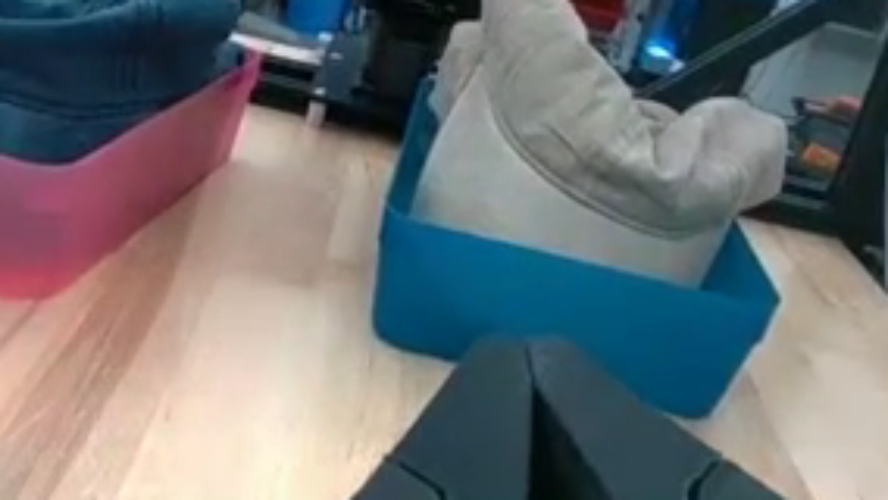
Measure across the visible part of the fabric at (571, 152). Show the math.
Real span: about 17.8 cm
Opposite edges: (441, 78), (723, 239)
Span in pixels = sqrt((723 - 441)^2 + (239 - 78)^2) = 325 px
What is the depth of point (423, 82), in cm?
72.0
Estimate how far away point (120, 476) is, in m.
0.353
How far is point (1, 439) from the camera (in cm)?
35.6
